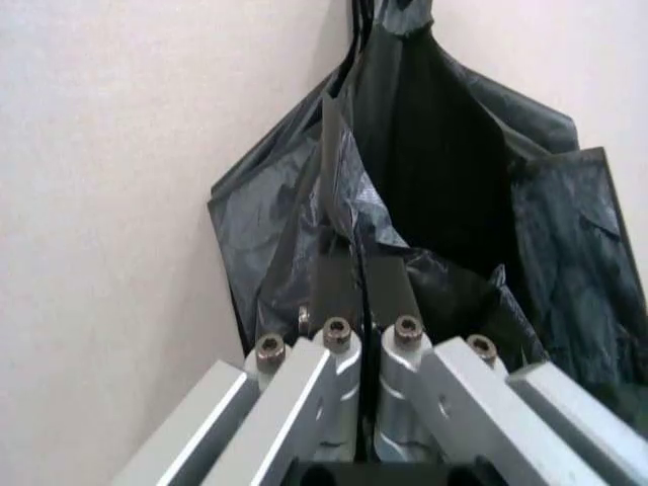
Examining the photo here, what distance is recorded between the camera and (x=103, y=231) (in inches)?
8.41

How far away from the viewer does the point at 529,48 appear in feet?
1.064

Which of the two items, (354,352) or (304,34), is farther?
(304,34)

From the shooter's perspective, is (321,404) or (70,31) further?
(70,31)

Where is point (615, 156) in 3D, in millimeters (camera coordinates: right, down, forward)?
(405, -92, 452)

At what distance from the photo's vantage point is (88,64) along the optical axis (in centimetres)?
18.6

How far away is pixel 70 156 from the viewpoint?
0.195 m

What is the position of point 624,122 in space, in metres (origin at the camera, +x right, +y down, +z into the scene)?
(0.402, -0.122, 0.435)

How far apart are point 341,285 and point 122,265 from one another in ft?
0.603

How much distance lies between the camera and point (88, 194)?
0.669 feet

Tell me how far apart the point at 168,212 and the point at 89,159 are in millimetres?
50

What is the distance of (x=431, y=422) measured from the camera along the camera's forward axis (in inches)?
3.18

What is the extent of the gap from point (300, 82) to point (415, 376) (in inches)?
7.86

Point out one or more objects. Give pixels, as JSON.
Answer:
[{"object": "film", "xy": [284, 232]}]

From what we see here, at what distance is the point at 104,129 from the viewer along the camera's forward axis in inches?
7.78

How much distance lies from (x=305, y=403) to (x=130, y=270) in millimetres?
204

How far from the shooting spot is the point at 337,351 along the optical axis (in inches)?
3.48

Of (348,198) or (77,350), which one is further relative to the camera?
(77,350)
